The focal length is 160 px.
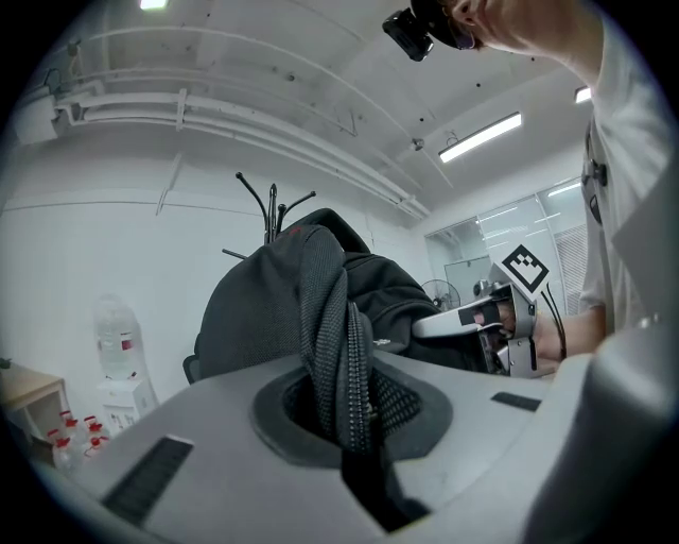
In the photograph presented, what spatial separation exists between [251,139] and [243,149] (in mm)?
486

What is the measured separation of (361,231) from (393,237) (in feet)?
2.649

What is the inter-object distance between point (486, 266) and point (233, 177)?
3.867 meters

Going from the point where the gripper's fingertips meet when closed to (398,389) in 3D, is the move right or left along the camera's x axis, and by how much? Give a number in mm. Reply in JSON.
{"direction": "right", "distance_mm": 18}

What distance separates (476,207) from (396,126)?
192.4cm

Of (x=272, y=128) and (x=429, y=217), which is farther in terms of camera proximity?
(x=429, y=217)

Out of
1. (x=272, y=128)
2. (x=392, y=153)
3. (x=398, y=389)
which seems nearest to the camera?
(x=398, y=389)

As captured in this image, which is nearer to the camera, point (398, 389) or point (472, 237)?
point (398, 389)

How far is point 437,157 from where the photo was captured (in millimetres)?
2364

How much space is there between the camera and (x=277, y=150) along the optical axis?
49.48 inches

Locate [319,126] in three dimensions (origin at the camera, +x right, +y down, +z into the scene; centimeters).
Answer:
(-32.4, -203.2, 182.2)

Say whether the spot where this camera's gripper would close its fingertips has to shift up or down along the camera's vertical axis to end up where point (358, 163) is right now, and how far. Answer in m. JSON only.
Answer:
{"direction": "up", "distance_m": 1.253}

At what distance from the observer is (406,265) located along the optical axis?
2.825 m

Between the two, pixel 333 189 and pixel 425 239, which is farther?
pixel 425 239

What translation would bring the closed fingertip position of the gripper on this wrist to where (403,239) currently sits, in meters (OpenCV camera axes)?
(1.193, -0.644, 2.898)

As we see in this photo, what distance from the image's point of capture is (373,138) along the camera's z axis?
7.152 feet

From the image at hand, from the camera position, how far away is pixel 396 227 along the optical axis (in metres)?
2.952

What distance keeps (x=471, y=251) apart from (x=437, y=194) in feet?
4.223

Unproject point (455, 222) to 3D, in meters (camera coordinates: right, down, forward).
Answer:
(2.077, -0.865, 2.527)

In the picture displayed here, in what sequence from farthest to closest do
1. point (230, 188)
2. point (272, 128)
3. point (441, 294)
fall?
point (441, 294) → point (230, 188) → point (272, 128)

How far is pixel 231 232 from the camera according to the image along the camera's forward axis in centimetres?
120.5

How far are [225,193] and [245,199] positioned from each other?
199 mm

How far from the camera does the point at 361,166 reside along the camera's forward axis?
1.645 metres

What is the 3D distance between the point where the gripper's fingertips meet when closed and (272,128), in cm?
172.9

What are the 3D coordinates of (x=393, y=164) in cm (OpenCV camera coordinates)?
(81.7, -171.2, 226.1)

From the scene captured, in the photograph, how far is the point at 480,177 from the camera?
83.08 inches

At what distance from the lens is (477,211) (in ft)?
7.259
